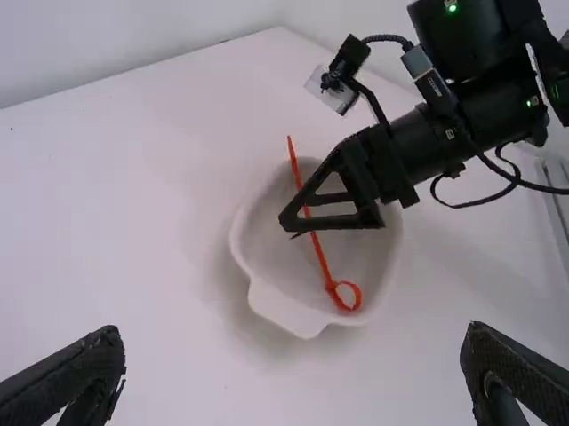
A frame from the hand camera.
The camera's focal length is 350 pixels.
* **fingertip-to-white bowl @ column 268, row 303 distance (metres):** 0.15
